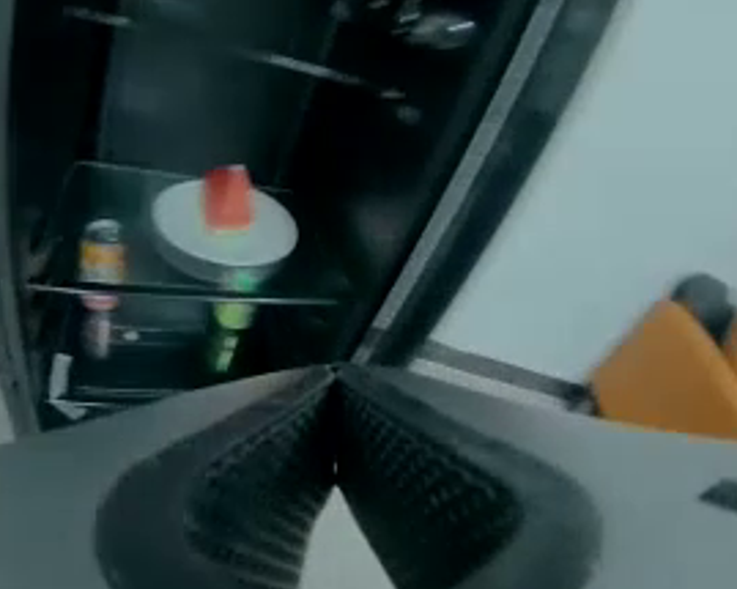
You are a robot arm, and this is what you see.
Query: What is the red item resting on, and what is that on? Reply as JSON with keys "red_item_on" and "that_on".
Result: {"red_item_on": "white plate", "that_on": "glass shelf"}
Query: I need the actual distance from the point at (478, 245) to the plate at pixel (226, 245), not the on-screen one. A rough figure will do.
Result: It comes to 256 mm.
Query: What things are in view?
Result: A gripper, a glass shelf with a can and a white plate holding a red item, and an orange object on the right.
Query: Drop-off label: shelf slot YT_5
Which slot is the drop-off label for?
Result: Shelf slot YT_5
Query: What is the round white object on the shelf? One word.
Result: Plate
